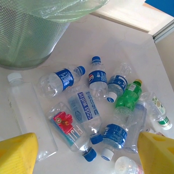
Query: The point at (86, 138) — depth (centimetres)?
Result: 35.0
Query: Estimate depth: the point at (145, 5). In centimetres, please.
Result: 66.7
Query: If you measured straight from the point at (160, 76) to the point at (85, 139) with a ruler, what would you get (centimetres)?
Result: 55.5
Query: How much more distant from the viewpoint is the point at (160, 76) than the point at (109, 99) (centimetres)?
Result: 25.6
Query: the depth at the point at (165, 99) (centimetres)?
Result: 66.6
